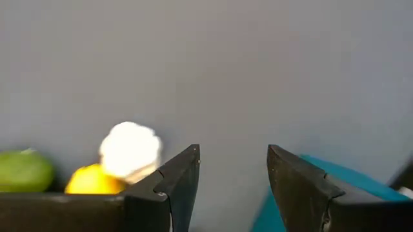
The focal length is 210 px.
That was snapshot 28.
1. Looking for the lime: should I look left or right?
left
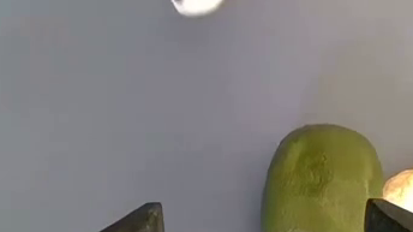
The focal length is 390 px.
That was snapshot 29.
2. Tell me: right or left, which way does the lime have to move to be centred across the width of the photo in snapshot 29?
left
